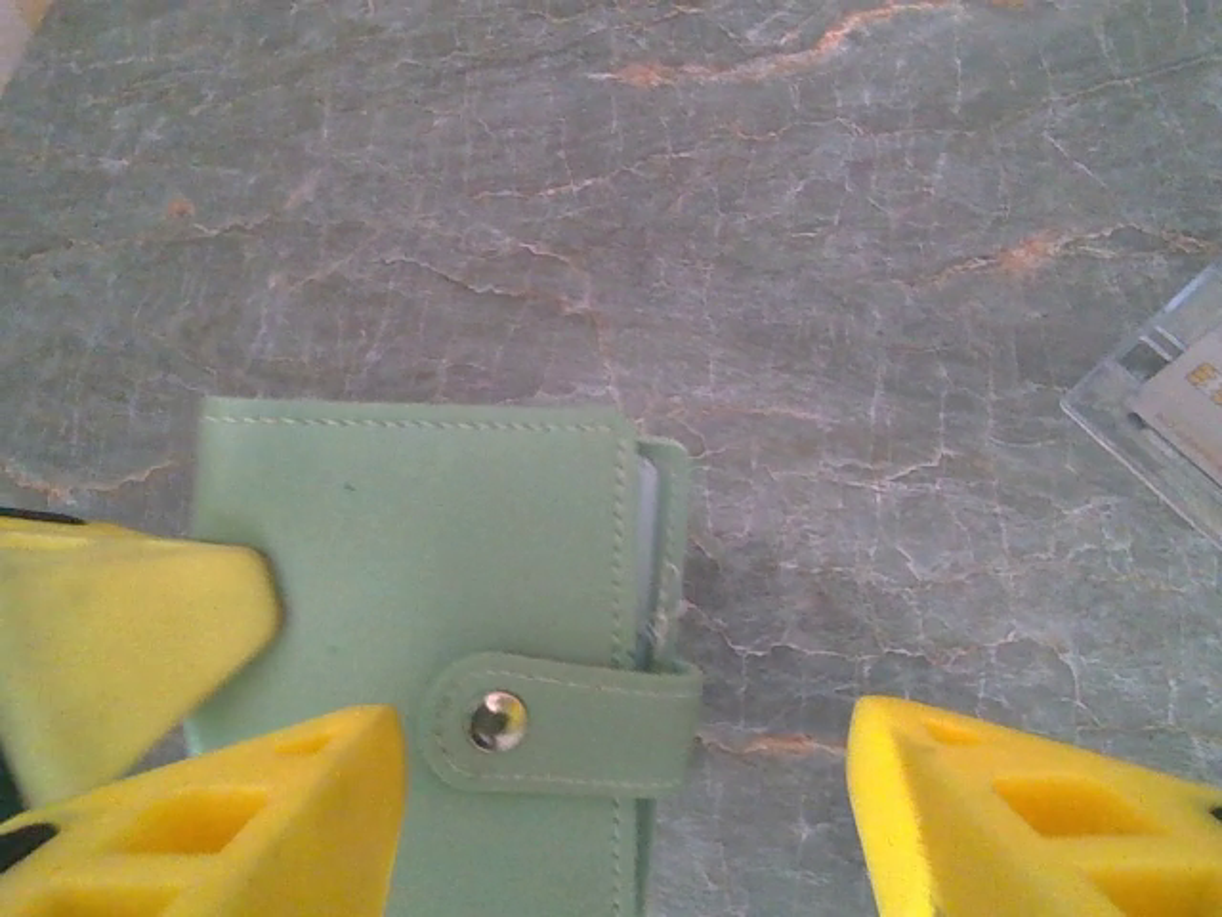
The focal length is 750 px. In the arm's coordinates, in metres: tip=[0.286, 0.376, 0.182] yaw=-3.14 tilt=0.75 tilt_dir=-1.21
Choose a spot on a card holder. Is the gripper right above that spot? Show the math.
Card holder: pixel (421, 554)
Going straight down, the gripper lands at: (667, 715)
Error right in the image ≈ -0.036 m
Error up in the image ≈ 0.024 m
Image right, in the arm's axes = (cos(yaw), sin(yaw)) = (cos(-3.14), sin(-3.14)) = (-1.000, -0.002)
Image up, in the arm's axes = (-sin(yaw), cos(yaw)) = (0.002, -1.000)
Move = error right * image right + error up * image up = -0.036 * (-1.000, -0.002) + 0.024 * (0.002, -1.000) = (0.036, -0.024) m
Target = tip + move = (0.286, 0.376) + (0.036, -0.024) = (0.322, 0.352) m
Length of the move = sqrt(0.036^2 + (-0.024)^2) = 0.043 m
Lined up (within 0.02 m)? 0.043 >= 0.02, so no
